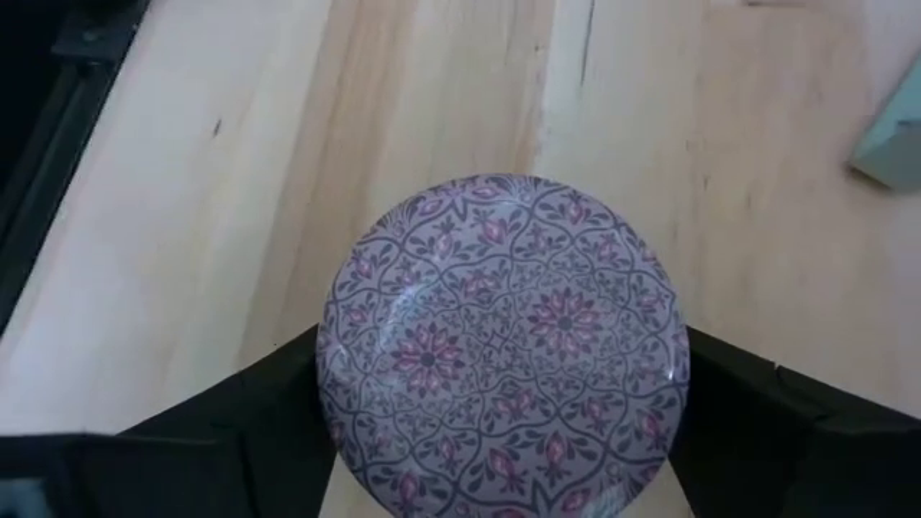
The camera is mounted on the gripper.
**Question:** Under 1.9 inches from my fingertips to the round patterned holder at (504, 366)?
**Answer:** yes

